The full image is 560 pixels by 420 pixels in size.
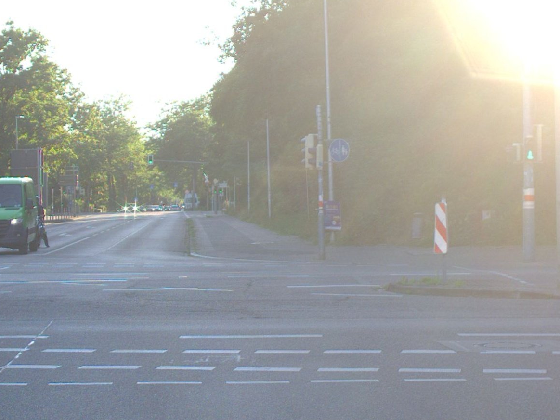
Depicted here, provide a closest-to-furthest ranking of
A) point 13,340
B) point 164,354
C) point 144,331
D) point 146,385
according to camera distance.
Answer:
point 146,385
point 164,354
point 13,340
point 144,331

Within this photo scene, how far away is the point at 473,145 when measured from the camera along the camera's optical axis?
46718 millimetres

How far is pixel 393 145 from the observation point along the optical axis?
158 ft

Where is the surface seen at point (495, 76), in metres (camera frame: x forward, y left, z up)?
(43.85, -5.69, 3.50)

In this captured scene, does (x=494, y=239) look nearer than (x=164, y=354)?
No

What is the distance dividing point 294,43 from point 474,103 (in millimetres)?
10401

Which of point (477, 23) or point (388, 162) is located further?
point (388, 162)

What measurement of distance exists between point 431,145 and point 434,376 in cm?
3370

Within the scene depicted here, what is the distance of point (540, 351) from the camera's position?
16.1 meters

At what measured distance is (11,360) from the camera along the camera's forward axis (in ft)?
51.0

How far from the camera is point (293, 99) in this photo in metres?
57.3

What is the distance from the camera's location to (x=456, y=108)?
45.4 meters

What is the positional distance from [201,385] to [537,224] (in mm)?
32791

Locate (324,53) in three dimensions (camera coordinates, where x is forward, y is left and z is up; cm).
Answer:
(5626, -152, 529)

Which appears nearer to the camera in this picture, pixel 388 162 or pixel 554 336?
pixel 554 336

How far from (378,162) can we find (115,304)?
1047 inches

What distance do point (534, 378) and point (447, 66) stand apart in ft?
113

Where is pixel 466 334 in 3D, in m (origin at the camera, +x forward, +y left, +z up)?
(18.07, -2.03, -1.35)

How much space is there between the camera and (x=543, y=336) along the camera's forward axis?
58.5ft

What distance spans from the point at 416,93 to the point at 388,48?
5.76 metres

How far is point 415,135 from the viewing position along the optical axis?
4769cm

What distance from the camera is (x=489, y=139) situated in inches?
1860

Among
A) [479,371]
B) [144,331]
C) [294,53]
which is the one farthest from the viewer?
[294,53]
